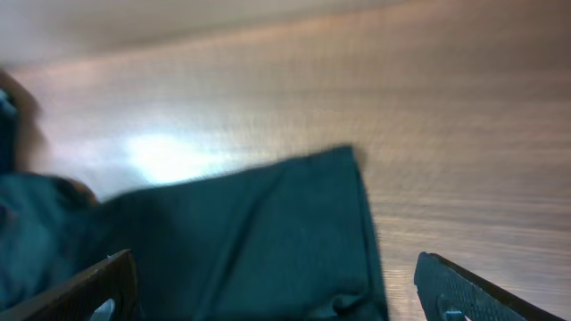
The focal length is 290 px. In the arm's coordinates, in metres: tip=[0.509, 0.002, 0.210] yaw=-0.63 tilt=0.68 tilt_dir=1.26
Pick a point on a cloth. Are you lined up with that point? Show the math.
Cloth: pixel (251, 241)
Spot straight below the gripper: (335, 236)
Offset right in the picture ≈ -0.093 m
Offset up in the picture ≈ -0.006 m
Picture right, in the arm's axes = (cos(yaw), sin(yaw)) = (cos(-0.63), sin(-0.63)) = (0.808, -0.589)
Picture up, in the arm's axes = (-sin(yaw), cos(yaw)) = (0.589, 0.808)
Move = offset right × picture right + offset up × picture up = -0.093 × (0.808, -0.589) + (-0.006) × (0.589, 0.808) = (-0.079, 0.050) m
Goal = tip + move = (0.509, 0.002) + (-0.079, 0.050) = (0.430, 0.052) m
Length of the move = √((-0.079)² + 0.050²) = 0.093 m
Lined up (within 0.02 m)? 0.093 ≥ 0.02, so no
